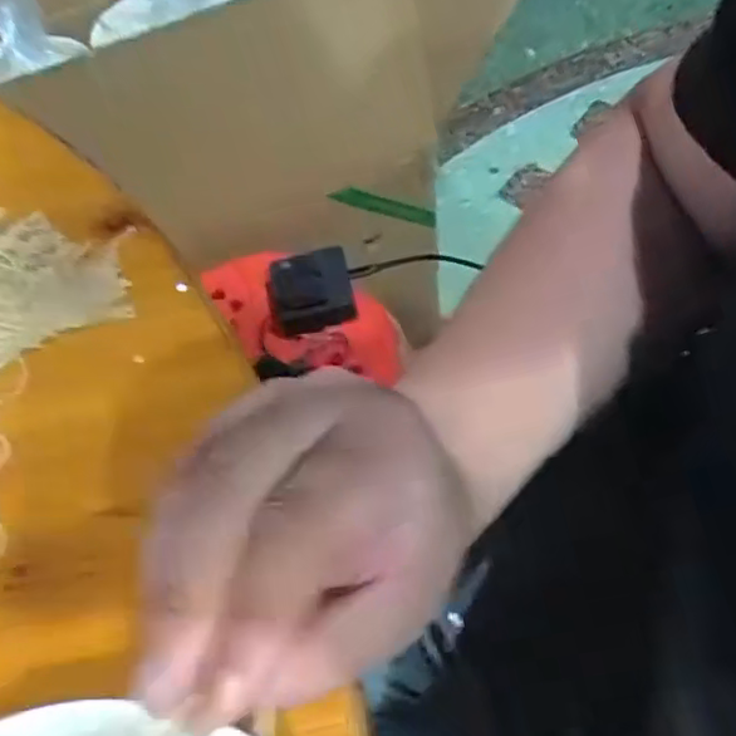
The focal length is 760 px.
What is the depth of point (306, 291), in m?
0.714
